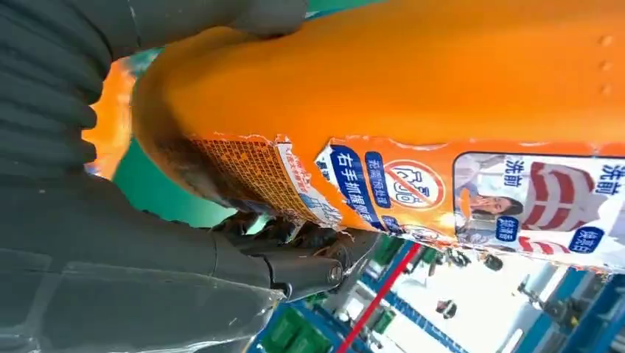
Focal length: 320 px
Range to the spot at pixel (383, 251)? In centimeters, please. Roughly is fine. 245 cm
